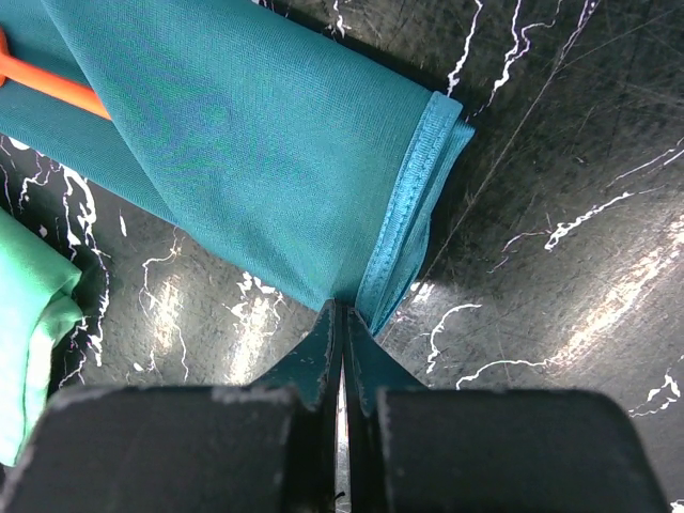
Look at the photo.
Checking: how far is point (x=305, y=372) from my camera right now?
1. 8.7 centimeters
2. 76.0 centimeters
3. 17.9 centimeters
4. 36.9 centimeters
1
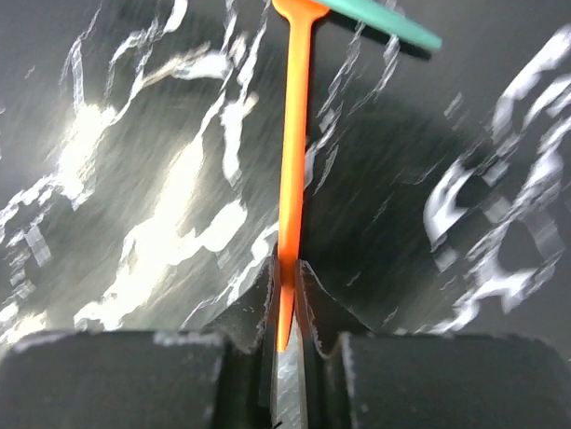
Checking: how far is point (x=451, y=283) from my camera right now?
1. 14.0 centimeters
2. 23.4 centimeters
1
